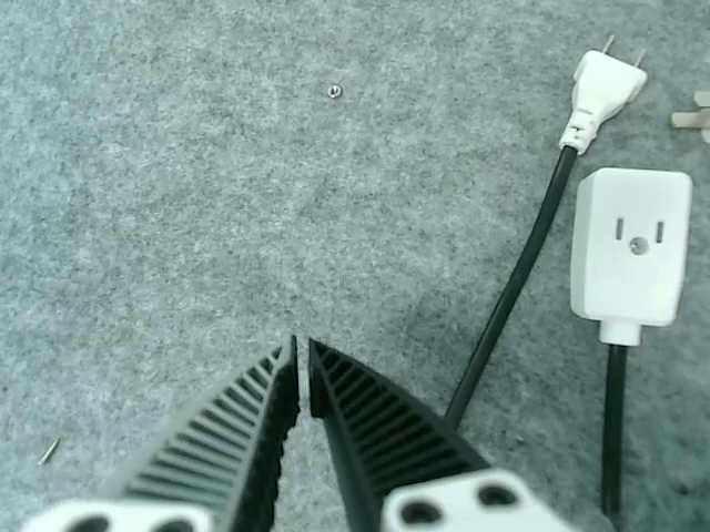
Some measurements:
Question: Between the point at column 57, row 231 and the point at column 577, row 258, what's closest to the camera? Use a full sentence.
Answer: Of the two, the point at column 57, row 231 and the point at column 577, row 258, the one nearest the camera is the point at column 577, row 258.

Question: Between the point at column 225, row 88 and the point at column 628, row 258, what's closest to the camera? Use a full sentence.
Answer: Of the two, the point at column 225, row 88 and the point at column 628, row 258, the one nearest the camera is the point at column 628, row 258.

Question: Between the point at column 145, row 211 and the point at column 596, row 482, what's closest to the camera? Use a full sentence.
Answer: Of the two, the point at column 145, row 211 and the point at column 596, row 482, the one nearest the camera is the point at column 596, row 482.

Question: Compute the depth of the point at column 368, row 272 in camera coordinates. Give it in centimeters. No need to be exact. Use a full sentence.
Answer: From where the picture was taken, the point at column 368, row 272 is about 19 cm away.

